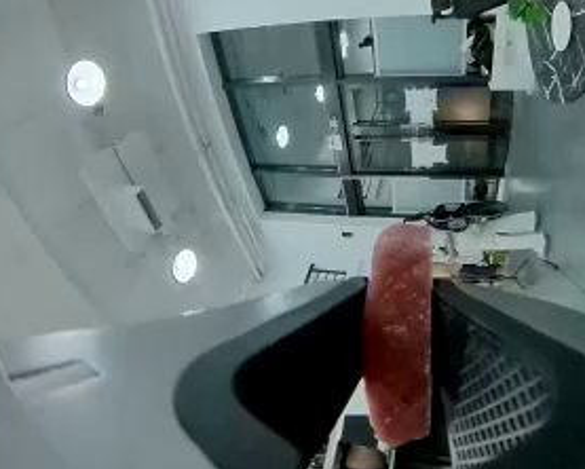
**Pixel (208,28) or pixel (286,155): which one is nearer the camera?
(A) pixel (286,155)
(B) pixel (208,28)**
B

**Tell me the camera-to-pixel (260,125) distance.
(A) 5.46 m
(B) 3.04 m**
A

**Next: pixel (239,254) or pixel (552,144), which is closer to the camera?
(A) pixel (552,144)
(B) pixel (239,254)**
A

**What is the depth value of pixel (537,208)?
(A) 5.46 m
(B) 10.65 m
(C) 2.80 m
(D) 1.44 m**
C

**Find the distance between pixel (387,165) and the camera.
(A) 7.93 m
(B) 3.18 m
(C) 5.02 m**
C

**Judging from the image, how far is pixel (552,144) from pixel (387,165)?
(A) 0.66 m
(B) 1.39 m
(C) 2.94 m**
C

